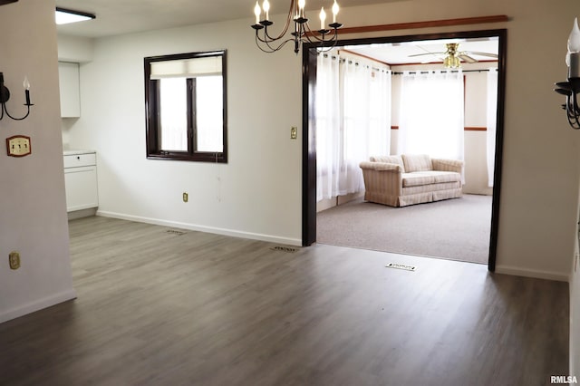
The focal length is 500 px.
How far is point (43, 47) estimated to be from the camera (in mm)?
3445

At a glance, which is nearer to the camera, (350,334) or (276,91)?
(350,334)

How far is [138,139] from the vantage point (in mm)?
6348

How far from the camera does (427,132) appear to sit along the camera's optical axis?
933 centimetres

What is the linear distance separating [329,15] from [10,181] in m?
3.16

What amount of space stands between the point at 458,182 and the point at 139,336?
22.1 feet

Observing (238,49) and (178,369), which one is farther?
(238,49)

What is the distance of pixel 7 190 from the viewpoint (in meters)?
3.30

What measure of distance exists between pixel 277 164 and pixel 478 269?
2.23 meters

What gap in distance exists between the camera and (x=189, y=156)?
6.03m

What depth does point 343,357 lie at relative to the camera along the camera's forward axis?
277 cm

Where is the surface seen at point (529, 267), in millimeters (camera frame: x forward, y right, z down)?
(4246, 2040, 636)

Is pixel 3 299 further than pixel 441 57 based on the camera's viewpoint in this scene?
No

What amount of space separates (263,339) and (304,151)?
8.18 feet

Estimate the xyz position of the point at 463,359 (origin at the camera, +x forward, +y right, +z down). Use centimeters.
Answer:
(276, 96, 92)

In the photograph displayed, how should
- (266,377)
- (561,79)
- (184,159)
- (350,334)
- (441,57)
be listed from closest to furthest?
(266,377)
(350,334)
(561,79)
(184,159)
(441,57)

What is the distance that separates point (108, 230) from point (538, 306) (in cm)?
463

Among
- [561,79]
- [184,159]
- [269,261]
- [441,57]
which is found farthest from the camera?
[441,57]

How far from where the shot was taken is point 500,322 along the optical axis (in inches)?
129

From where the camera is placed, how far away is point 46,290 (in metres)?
3.56

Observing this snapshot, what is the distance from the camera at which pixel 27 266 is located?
3447 mm

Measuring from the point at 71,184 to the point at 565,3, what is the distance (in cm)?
580

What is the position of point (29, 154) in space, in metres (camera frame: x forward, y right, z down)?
(3.41, -1.78, -0.26)
